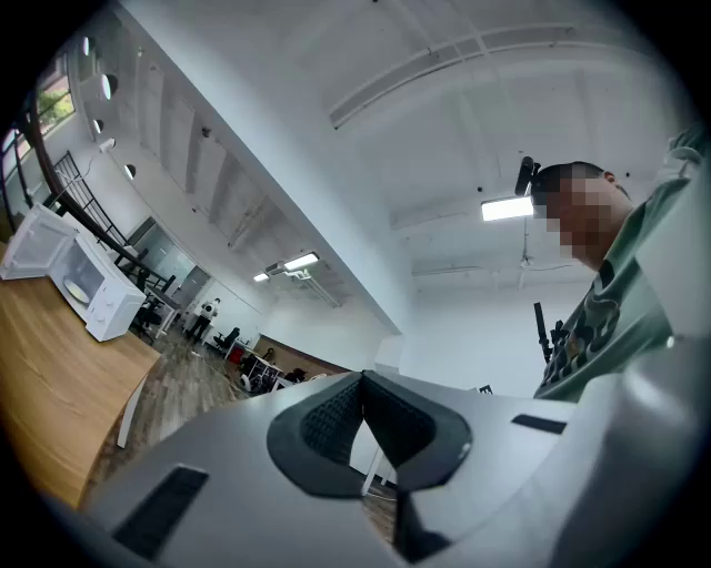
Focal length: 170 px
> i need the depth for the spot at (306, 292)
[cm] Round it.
approx. 500 cm
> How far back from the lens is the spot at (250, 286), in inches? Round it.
approx. 223 in
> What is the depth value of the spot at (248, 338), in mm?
approx. 5406 mm
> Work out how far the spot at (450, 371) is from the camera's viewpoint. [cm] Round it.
approx. 193 cm
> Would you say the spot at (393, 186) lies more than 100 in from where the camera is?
nope
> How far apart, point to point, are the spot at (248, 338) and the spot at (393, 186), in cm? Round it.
approx. 653 cm
